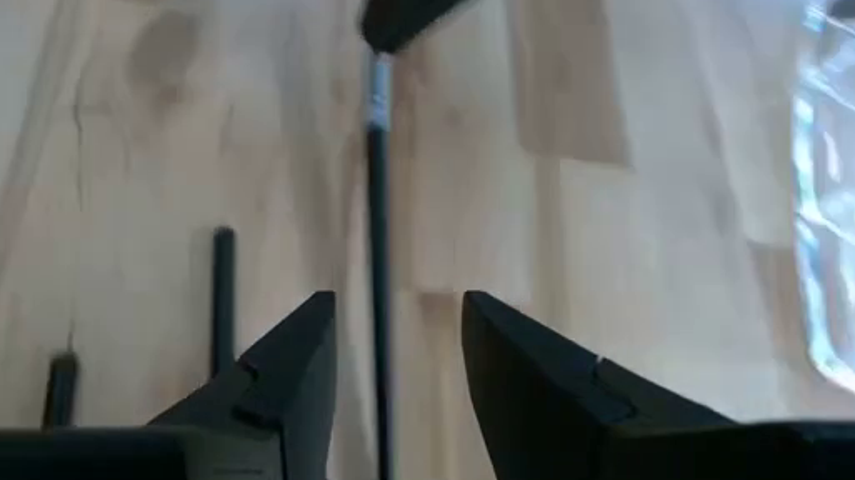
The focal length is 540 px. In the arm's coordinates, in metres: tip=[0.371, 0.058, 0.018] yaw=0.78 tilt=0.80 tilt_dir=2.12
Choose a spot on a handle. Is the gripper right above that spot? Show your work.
Handle: at (379, 254)
Where the gripper would land: (367, 340)
Error right in the image ≈ 0.003 m
Error up in the image ≈ 0.024 m
Image right, in the arm's axes = (cos(yaw), sin(yaw)) = (cos(0.78), sin(0.78)) = (0.711, 0.703)
Image up, in the arm's axes = (-sin(yaw), cos(yaw)) = (-0.703, 0.711)
Move = error right * image right + error up * image up = 0.003 * (0.711, 0.703) + 0.024 * (-0.703, 0.711) = (-0.015, 0.019) m
New position = tip + move = (0.371, 0.058) + (-0.015, 0.019) = (0.356, 0.077) m
Length of the move = sqrt((-0.015)^2 + 0.019^2) = 0.024 m
Lined up (within 0.02 m)? 0.024 >= 0.02, so no
